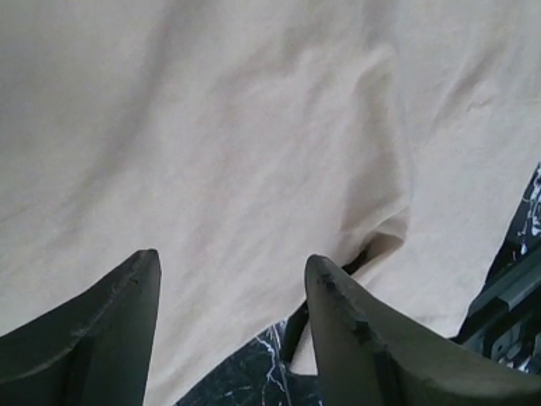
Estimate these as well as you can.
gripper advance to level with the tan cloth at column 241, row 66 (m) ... 0.09
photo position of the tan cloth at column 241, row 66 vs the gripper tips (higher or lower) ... higher
